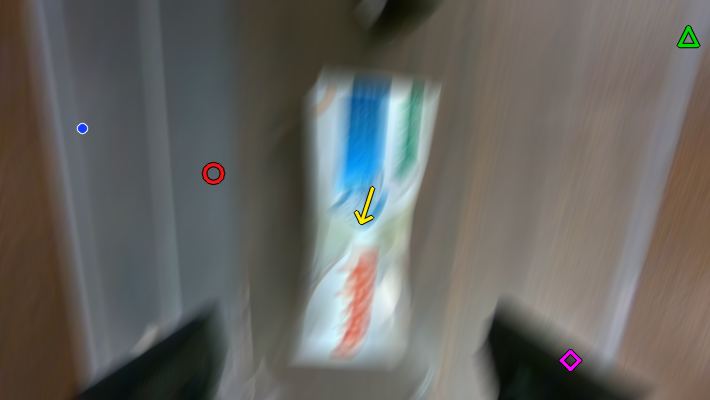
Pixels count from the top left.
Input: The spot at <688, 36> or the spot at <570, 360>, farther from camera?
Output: The spot at <688, 36>
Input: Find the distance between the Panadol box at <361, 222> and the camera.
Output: About 0.145 metres
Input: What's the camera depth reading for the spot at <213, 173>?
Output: About 0.179 metres
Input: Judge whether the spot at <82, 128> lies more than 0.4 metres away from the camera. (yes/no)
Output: No
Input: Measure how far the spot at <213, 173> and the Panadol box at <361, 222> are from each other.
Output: About 0.084 metres
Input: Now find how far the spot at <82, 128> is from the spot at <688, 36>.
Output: About 0.290 metres
